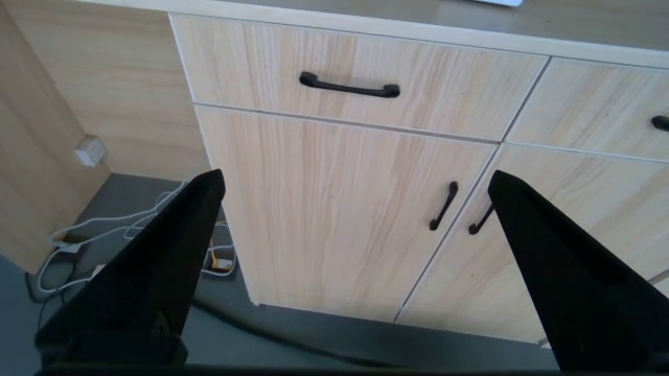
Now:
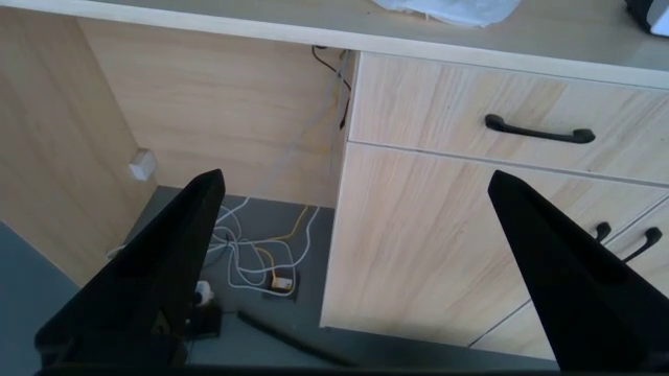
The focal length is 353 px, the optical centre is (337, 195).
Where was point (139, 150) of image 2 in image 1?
[86, 137]
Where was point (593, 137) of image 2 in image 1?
[398, 91]
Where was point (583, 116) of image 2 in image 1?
[385, 71]
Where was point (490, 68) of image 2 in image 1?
[283, 25]
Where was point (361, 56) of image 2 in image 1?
[170, 17]
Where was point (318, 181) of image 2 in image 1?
hidden
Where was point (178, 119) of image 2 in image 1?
[118, 105]
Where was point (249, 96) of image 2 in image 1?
[179, 81]
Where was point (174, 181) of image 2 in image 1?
[126, 168]
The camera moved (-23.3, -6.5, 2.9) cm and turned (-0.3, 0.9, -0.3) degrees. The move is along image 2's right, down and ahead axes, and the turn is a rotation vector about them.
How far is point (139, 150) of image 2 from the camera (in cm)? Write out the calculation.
In image 1: (86, 137)
Lens distortion: small
With the camera's turn undone = (86, 137) rotated by (0.3, -0.9, 0.3) degrees = (78, 133)
Disparity in x = 78 - 139 = -61 px
Pixels from centre = 78 - 337 = -259 px
Depth = (focal length * move right - pixels from centre * move ahead) / disparity = (353 * (-23.3) - (-259) * 2.9) / (-61) = (-8224.9 - (-751.1)) / (-61) = -7473.8 / (-61) = 122.5 cm
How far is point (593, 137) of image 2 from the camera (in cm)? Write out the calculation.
In image 1: (398, 91)
Lens distortion: small
With the camera's turn undone = (398, 91) rotated by (0.3, -0.9, 0.3) degrees = (393, 90)
Disparity in x = 393 - 593 = -200 px
Pixels from centre = 393 - 337 = 56 px
Depth = (focal length * move right - pixels from centre * move ahead) / disparity = (353 * (-23.3) - 56 * 2.9) / (-200) = (-8224.9 - 162.4) / (-200) = -8387.3 / (-200) = 41.9 cm
